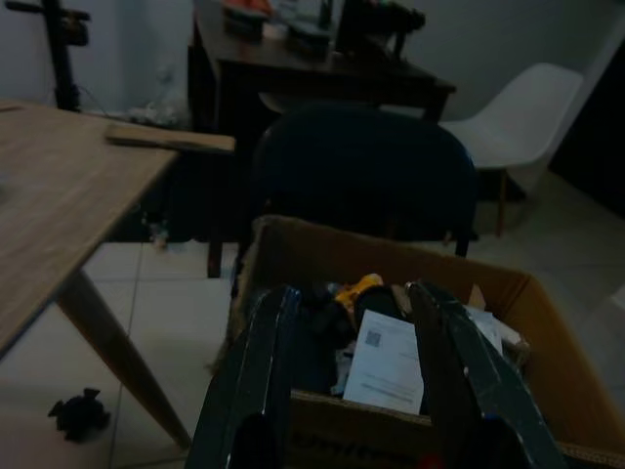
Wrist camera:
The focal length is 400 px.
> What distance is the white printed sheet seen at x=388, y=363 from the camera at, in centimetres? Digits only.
50.4
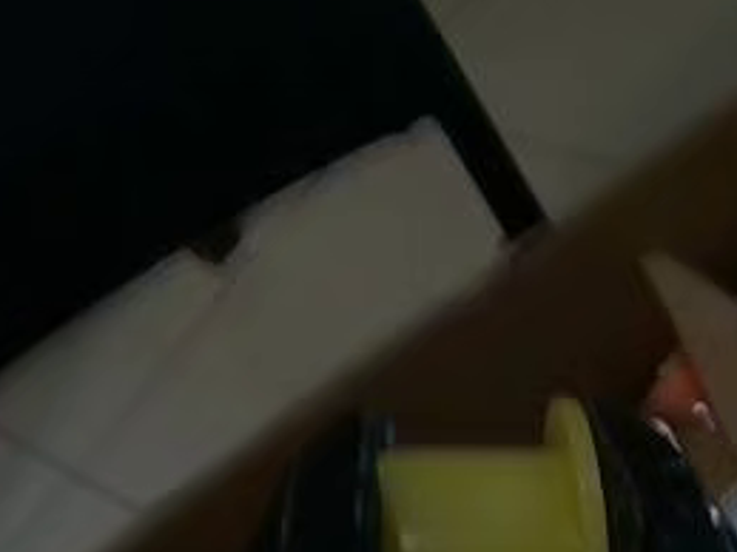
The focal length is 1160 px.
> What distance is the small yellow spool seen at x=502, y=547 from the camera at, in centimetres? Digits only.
9.2
